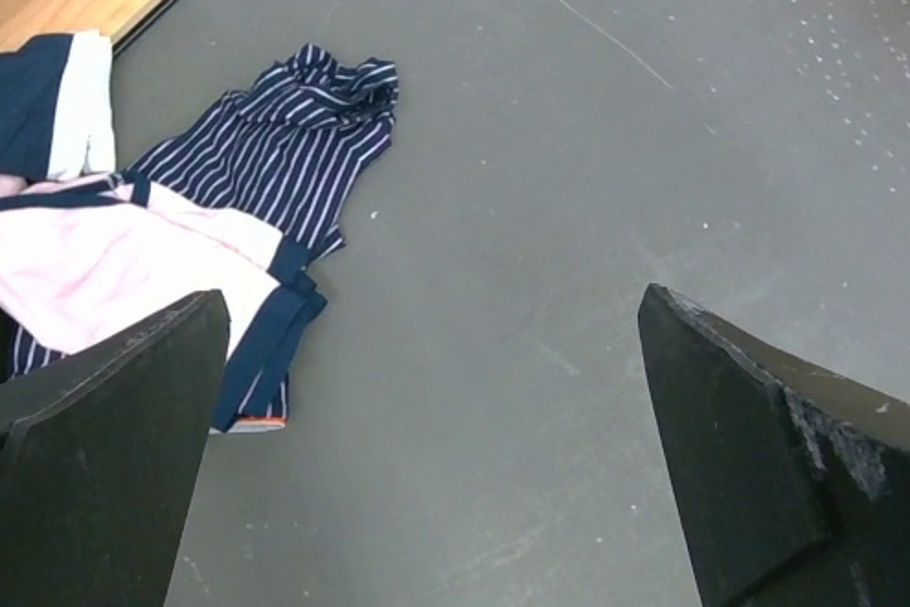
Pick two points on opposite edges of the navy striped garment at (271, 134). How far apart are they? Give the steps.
Physical size: about 9.1 cm
Endpoints: (236, 208), (314, 45)
Apparent size = sqrt((314 - 236)^2 + (208 - 45)^2) = 181 px
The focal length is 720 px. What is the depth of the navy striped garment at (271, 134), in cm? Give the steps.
Depth = focal length * physical size / apparent size = 720 * 9.1 / 181 = 36.2 cm
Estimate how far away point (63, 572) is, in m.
0.09
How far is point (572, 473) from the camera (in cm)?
32.9
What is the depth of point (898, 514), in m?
0.07
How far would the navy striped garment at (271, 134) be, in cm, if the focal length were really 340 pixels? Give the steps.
Depth = focal length * physical size / apparent size = 340 * 9.1 / 181 = 17.1 cm
